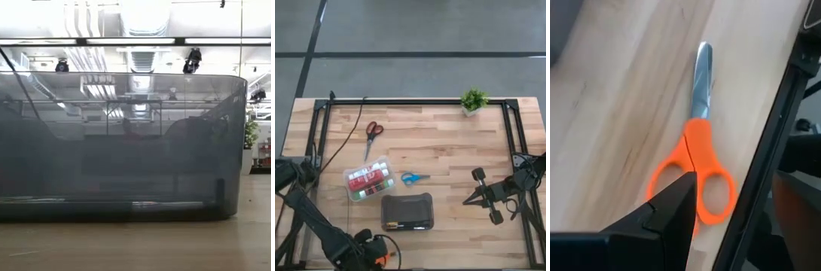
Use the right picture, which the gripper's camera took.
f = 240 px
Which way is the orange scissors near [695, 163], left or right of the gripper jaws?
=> left
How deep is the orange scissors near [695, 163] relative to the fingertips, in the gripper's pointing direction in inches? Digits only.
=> 1.8
